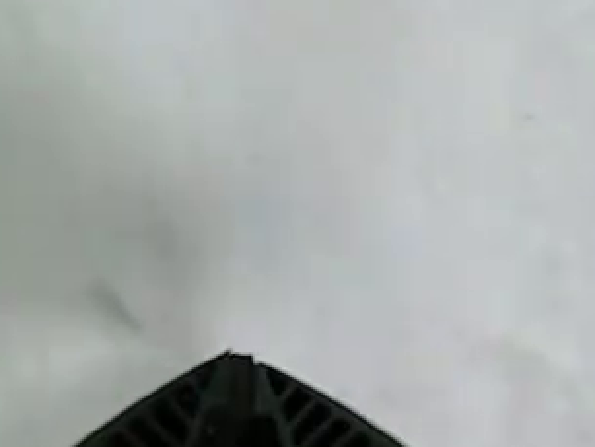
From the viewpoint of this shot, is the surface at column 391, row 243 under 0.25 m away?
Answer: Yes.
Tell me how far into the scene the surface at column 457, row 362 sits, measured from the camera. Round it.
Answer: Roughly 0.14 m.
So how far away from us is the surface at column 292, row 185 in this picture? Round it.
Answer: Roughly 0.13 m.
How distant is the surface at column 168, row 360 from the surface at column 446, row 94? Round it.
Answer: Roughly 0.06 m.
Could you work out the distance between the surface at column 457, row 362 and the surface at column 471, row 133? Round it.
Answer: Roughly 0.04 m.
How far off is the surface at column 292, row 185 from the surface at column 284, row 414? Round it.
Answer: Roughly 0.03 m.
What's the camera depth reading for the surface at column 168, row 360? Round it.
Answer: Roughly 0.14 m.
Range to the surface at column 446, row 94? Round it.
Answer: Roughly 0.12 m.
